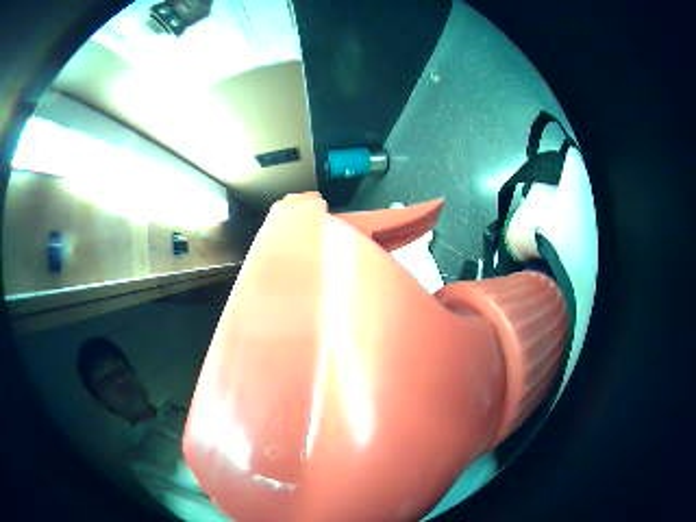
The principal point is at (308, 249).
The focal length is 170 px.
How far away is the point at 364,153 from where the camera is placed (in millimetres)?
409

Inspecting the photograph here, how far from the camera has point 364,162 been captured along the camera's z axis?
410 millimetres

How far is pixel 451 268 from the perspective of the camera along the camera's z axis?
0.785ft
